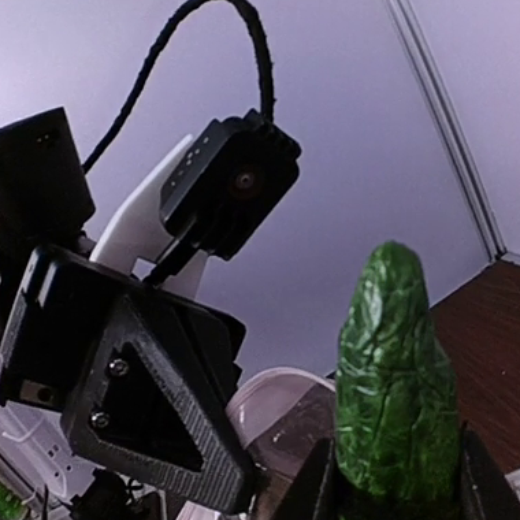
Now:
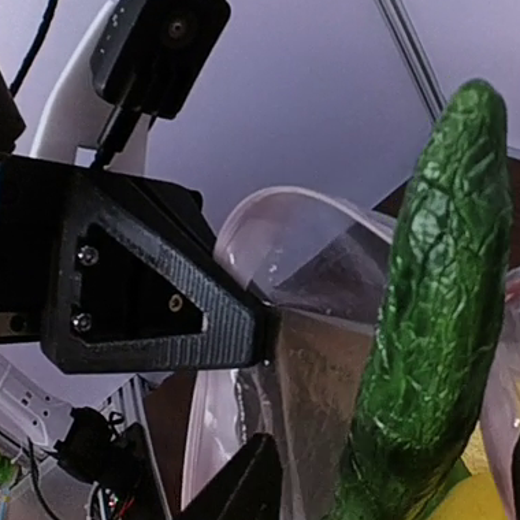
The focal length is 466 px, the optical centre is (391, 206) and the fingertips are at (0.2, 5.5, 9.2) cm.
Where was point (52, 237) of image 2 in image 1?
[92, 337]
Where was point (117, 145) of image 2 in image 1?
[172, 269]
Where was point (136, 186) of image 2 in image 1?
[177, 318]
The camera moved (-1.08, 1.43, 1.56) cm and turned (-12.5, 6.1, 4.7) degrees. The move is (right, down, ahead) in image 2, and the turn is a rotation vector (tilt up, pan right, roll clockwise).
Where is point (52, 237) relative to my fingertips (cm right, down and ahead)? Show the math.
In image 1: (92, 337)
Lens distortion: too large to triangulate
Depth by eye ≈ 11.9 cm
Right of the camera ≈ -10.6 cm
Down from the camera ≈ 1.0 cm
Offset = (right, down, depth) − fingertips = (-10.6, 1.0, 11.9) − (0.2, 5.5, 9.2) = (-10.8, -4.5, 2.7) cm
If I closed now, would that point be between the fingertips? no
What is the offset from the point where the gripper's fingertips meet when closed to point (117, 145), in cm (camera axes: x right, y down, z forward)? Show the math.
In image 1: (172, 269)
Lens distortion: too large to triangulate
Depth by eye ≈ 14.9 cm
Right of the camera ≈ -10.1 cm
Down from the camera ≈ -2.2 cm
Offset = (right, down, depth) − fingertips = (-10.1, -2.2, 14.9) − (0.2, 5.5, 9.2) = (-10.3, -7.7, 5.7) cm
If I closed now, would that point be between the fingertips? no
